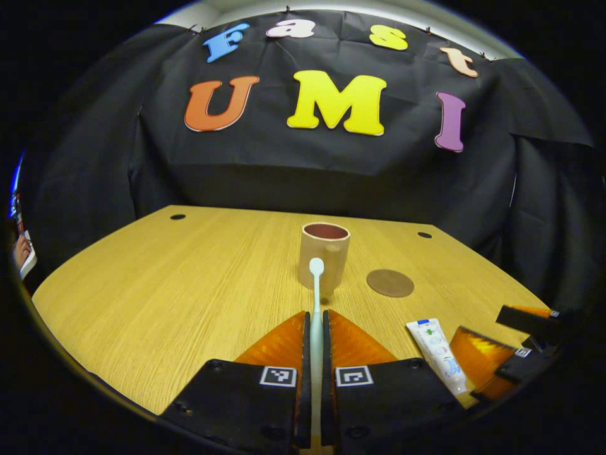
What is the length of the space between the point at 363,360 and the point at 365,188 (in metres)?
0.65

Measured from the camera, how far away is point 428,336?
18.0cm

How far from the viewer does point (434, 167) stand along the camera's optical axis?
0.61m

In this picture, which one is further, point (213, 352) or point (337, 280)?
point (337, 280)

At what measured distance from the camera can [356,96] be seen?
545 mm

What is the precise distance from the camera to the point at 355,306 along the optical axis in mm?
263

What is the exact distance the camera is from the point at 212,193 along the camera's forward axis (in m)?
0.67

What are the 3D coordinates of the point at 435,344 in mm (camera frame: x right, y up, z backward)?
(154, -158, -162)

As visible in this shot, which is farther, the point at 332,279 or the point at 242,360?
the point at 332,279

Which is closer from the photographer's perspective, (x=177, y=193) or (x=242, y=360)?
(x=242, y=360)

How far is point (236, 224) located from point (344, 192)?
370 millimetres

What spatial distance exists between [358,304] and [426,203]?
60.4cm

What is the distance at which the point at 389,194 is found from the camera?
660mm

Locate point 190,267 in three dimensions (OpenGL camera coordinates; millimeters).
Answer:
(-201, -78, -312)

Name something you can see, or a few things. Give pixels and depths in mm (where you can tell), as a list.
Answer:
- cup (325, 258)
- toothpaste (437, 354): 145 mm

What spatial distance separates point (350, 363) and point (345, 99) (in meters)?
0.76

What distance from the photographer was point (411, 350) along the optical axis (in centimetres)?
17.8

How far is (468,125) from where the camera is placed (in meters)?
0.51
